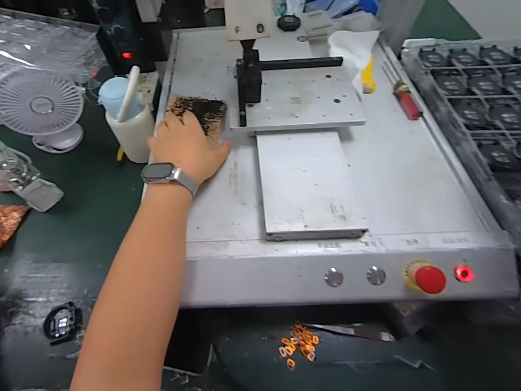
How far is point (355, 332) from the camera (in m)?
0.395
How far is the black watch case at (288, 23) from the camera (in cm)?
56.8
